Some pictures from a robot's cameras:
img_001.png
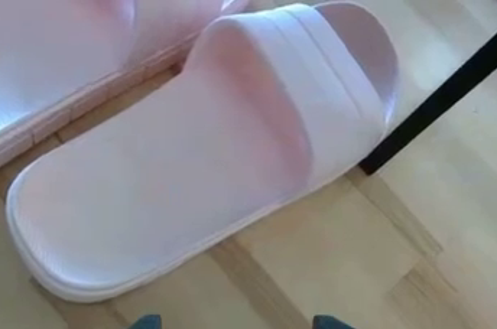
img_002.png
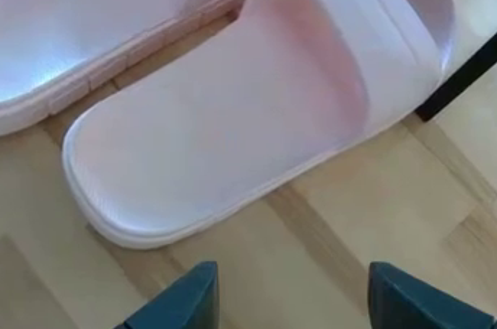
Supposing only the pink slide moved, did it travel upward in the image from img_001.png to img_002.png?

yes

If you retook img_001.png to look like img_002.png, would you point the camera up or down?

down

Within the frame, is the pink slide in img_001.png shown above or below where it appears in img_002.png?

below

